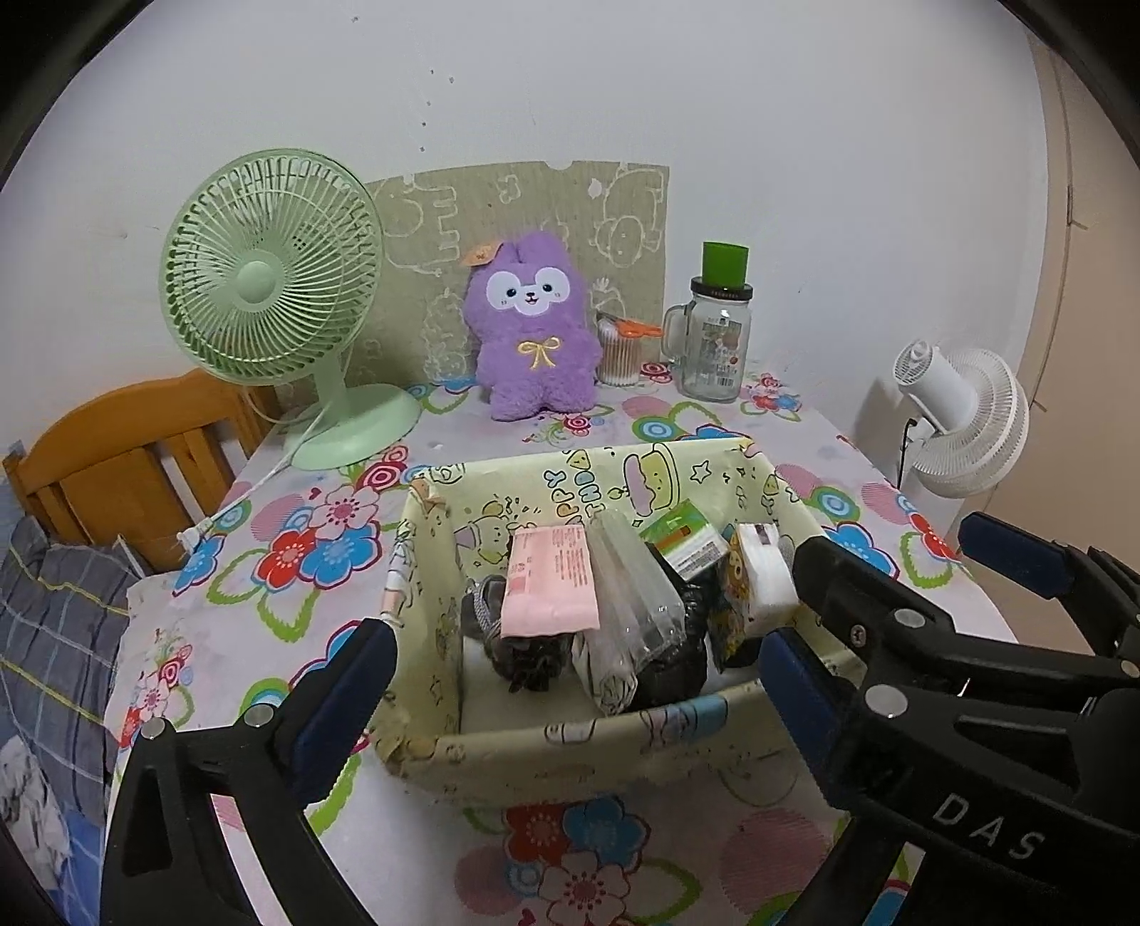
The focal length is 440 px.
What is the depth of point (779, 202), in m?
0.47
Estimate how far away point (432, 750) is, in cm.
11.0
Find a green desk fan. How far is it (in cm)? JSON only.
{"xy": [271, 285], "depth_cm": 25.3}
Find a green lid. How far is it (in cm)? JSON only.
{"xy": [726, 263], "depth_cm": 40.6}
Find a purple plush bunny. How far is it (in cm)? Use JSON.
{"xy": [531, 335], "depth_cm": 43.2}
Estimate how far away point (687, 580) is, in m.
0.22
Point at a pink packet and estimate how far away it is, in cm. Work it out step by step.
Location: (549, 585)
Opposite edges: (506, 585), (593, 577)
Size in the image = sqrt((593 - 506)^2 + (585 - 577)^2) = 87 px
True size ≈ 3.9 cm
Distance from the camera = focal length * true size / size in the image = 440 * 3.9 / 87 = 19.7 cm
